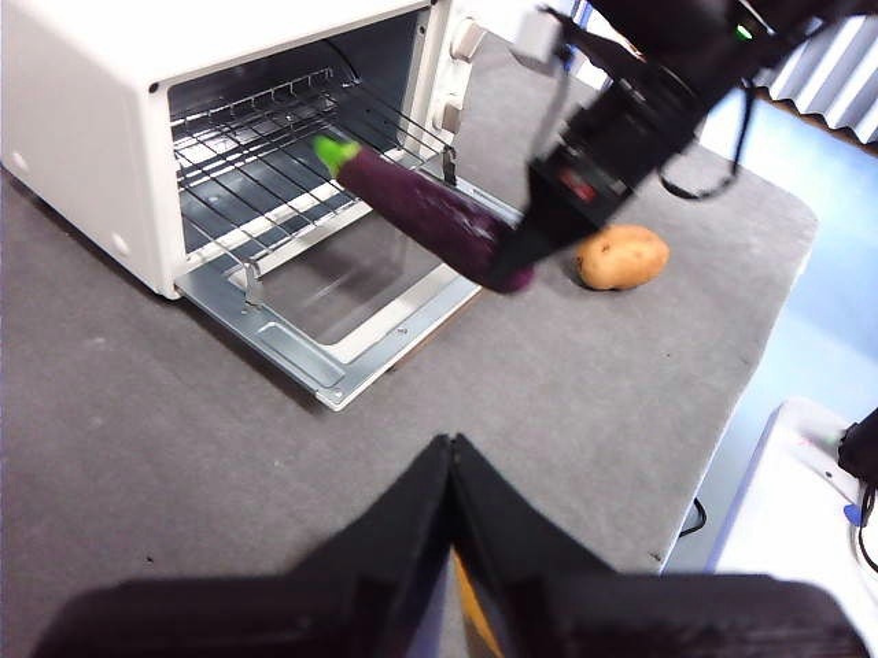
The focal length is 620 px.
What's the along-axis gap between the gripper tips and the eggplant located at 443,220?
Approximately 0.277 meters.
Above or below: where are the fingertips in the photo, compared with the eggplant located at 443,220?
Below.
